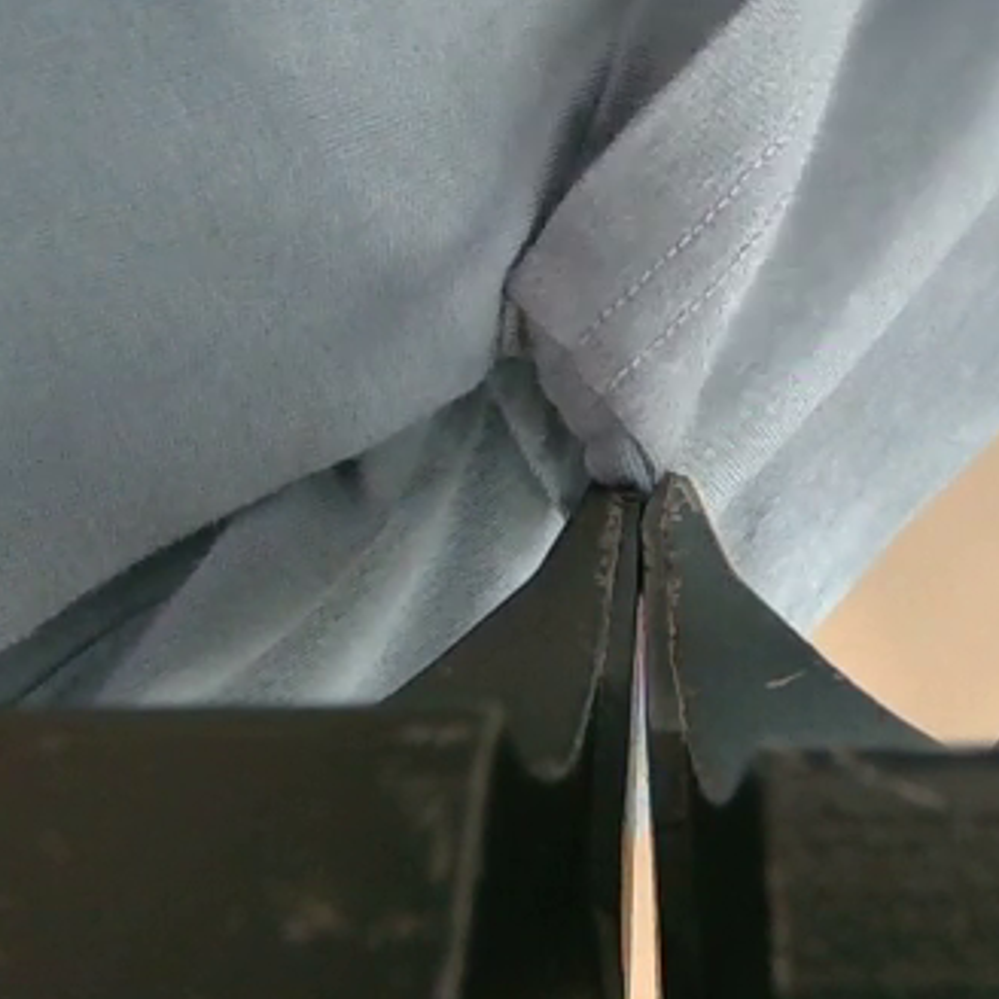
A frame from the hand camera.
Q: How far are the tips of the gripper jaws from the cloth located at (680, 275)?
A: 2.9 centimetres.
